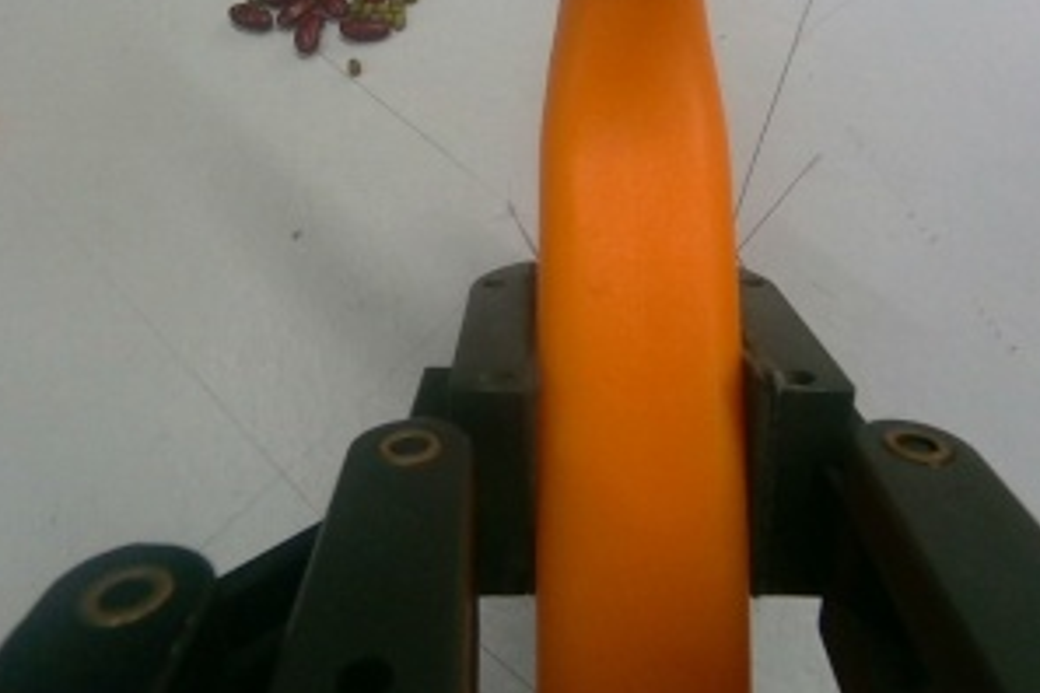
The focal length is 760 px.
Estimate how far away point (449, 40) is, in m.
0.246
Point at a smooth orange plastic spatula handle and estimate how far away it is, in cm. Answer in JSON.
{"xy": [646, 607], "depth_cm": 7.5}
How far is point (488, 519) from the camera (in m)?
0.079
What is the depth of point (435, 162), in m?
0.225
